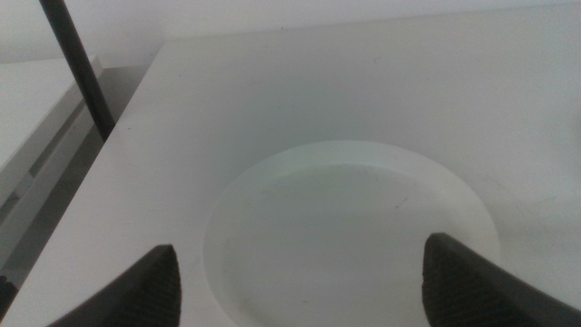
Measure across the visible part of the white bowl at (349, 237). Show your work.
True size ≈ 18.6 cm
Edges: (204, 233), (496, 233)
Size in the image = 496 - 204 = 292 px
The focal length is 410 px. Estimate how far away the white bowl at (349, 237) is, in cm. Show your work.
Distance = focal length × true size / size in the image = 410 × 18.6 / 292 = 26.1 cm
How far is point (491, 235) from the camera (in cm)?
25.4
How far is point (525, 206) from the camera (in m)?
0.288
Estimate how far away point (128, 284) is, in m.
0.092
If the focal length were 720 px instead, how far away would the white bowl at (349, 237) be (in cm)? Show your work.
Distance = focal length × true size / size in the image = 720 × 18.6 / 292 = 45.9 cm
